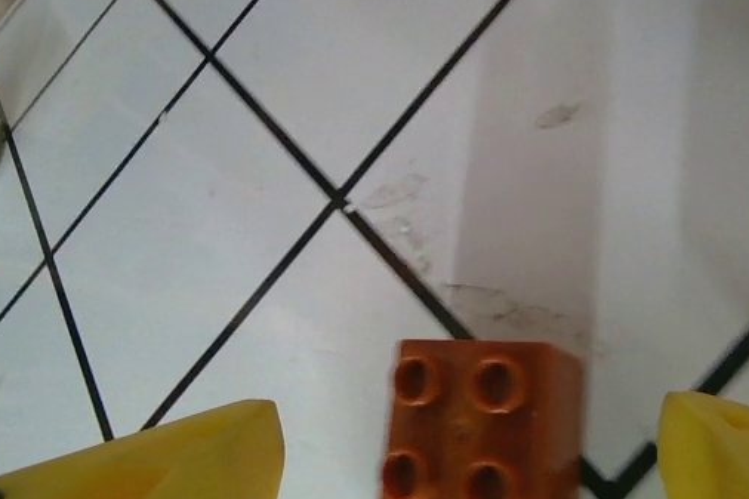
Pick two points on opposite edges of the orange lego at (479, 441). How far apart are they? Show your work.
Real size: about 3.5 cm
Edge pixels: (389, 438), (581, 445)
Size in the image = sqrt((581 - 389)^2 + (445 - 438)^2) = 192 px
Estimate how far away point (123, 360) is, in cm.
18.2
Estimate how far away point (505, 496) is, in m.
0.09
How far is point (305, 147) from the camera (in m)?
0.17
